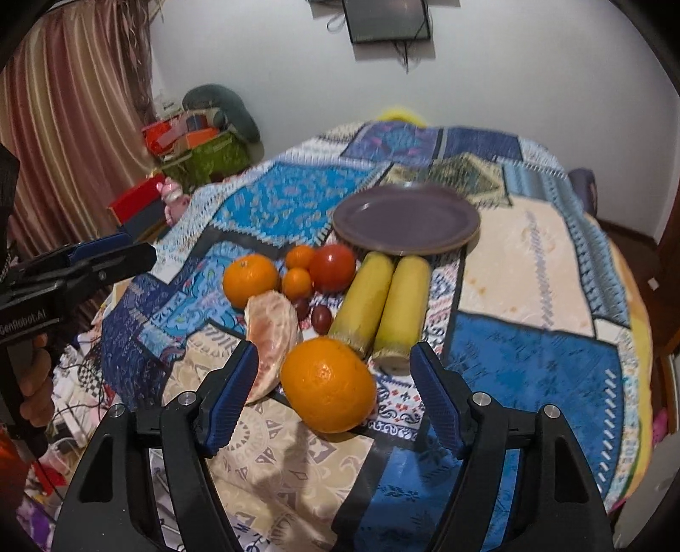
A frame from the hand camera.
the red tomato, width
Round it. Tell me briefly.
Somewhere near 5 cm.

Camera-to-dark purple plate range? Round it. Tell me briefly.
Looks like 33 cm.

